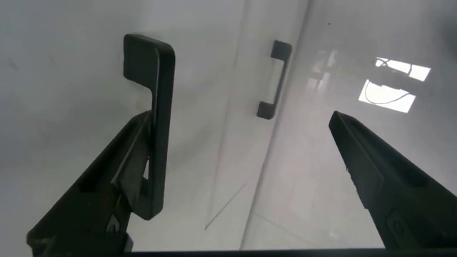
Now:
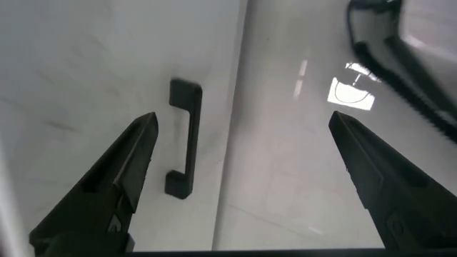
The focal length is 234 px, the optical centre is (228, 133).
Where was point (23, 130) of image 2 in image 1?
out of view
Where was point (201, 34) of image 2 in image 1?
out of view
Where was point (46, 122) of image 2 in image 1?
out of view
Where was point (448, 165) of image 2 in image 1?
out of view
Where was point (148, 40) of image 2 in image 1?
out of view
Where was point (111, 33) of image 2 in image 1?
out of view
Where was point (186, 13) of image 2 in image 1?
out of view
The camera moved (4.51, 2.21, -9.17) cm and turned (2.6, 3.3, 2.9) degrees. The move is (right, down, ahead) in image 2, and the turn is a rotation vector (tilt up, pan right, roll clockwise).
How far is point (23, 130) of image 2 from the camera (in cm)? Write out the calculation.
In image 1: out of view, so can't triangulate
Estimated depth ≈ 12.5 cm
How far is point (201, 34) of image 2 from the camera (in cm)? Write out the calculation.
In image 1: out of view, so can't triangulate
Estimated depth ≈ 26.8 cm
